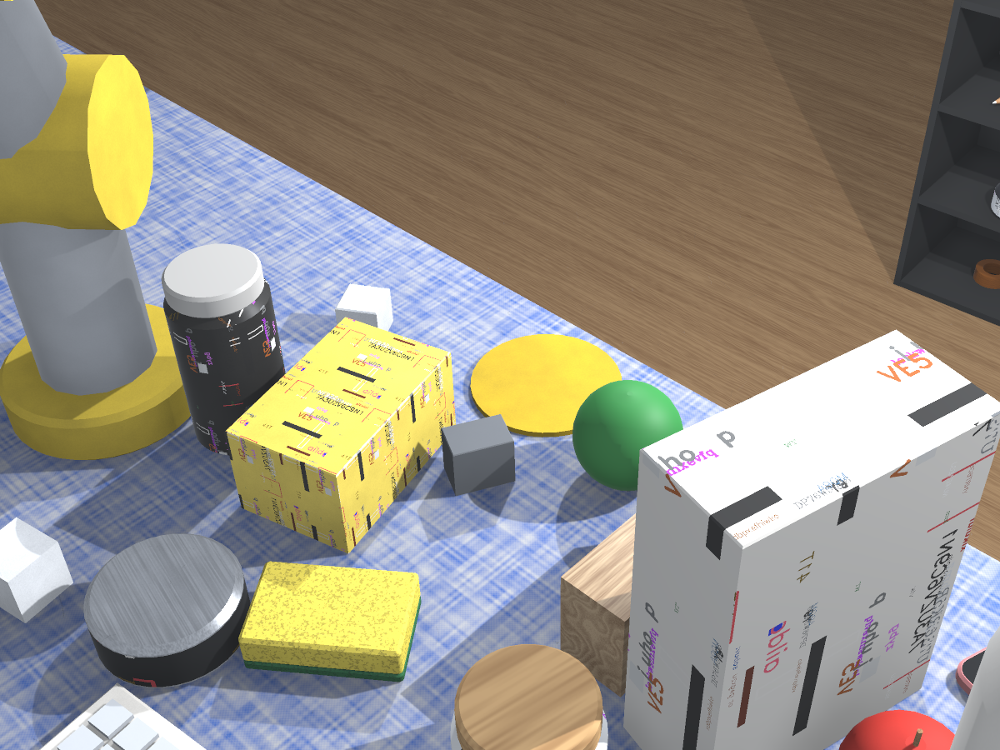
> Estimate depth: the sponge near (332, 621). In centimeters, please. Digits only.
66.1
> Taking 40 centimeters as the threshold, is the ball near (621, 430) beyond it from the camera? Reply YES or NO.
YES.
> Which sits further from the lens, the coaster near (540, 382) or pixel (699, 634)?
coaster near (540, 382)
> Estimate the camera's range to the cube near (366, 306). In centimeters, please. Digits only.
86.3
> Along the viewing direction, how far away is pixel (769, 79) (centimeters)? Digits only.
250.4
> Guess how far pixel (562, 633) is from the lens. In centimeters, please. Digits only.
66.0
> Find how much deeper pixel (427, 507) is than pixel (877, 492) in this image. In centimeters, please. Digits only.
25.7
